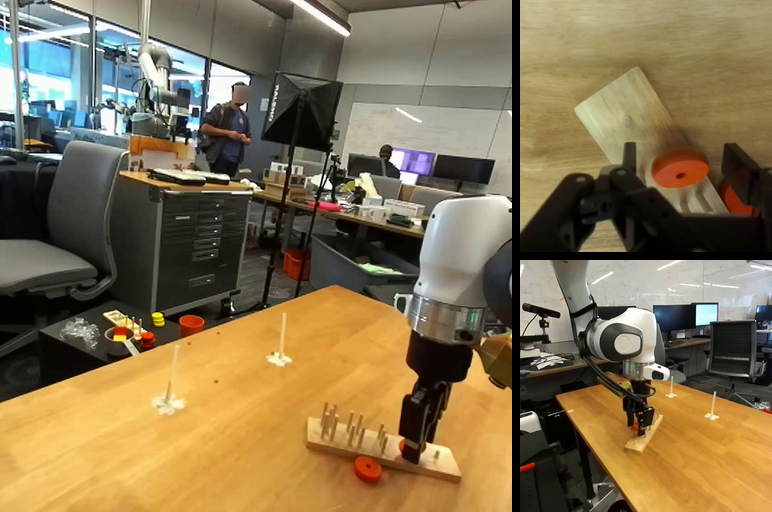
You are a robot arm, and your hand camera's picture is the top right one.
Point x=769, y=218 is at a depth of 86 millimeters.
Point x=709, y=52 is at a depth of 186 millimeters.
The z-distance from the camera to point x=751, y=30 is 186 millimeters.
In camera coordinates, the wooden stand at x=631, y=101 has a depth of 177 millimeters.
